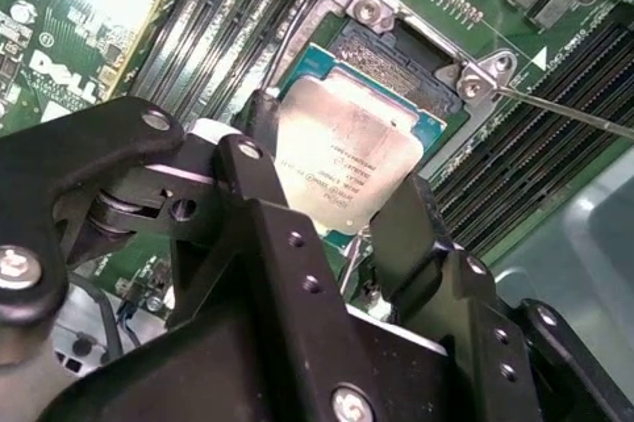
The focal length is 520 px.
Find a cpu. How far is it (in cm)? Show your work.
Position in the image: (355, 153)
Edges: (276, 110), (399, 185)
Apparent size = √((399 - 276)² + (185 - 110)²) = 144 px
Real size ≈ 4.3 cm
Depth = focal length × real size / apparent size = 520 × 4.3 / 144 = 15.5 cm
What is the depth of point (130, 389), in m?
0.06
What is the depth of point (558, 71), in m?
0.18
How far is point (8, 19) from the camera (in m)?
0.18
